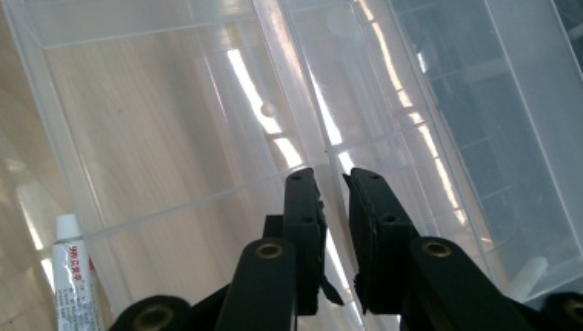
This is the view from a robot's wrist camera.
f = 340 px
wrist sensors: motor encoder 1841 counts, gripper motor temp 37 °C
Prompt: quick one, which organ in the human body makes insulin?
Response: the pancreas

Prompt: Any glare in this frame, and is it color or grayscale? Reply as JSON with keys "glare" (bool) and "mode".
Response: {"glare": true, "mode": "color"}

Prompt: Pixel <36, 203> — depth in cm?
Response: 23.4 cm

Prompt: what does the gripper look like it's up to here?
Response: The open gripper is positioned over a clear plastic container, possibly about to grasp or place something.

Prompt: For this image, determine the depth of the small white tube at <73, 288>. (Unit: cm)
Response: 21.3 cm

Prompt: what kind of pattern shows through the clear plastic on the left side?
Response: light wood grain

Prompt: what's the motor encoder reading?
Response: 1841 counts

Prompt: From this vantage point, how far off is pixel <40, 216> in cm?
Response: 23.3 cm

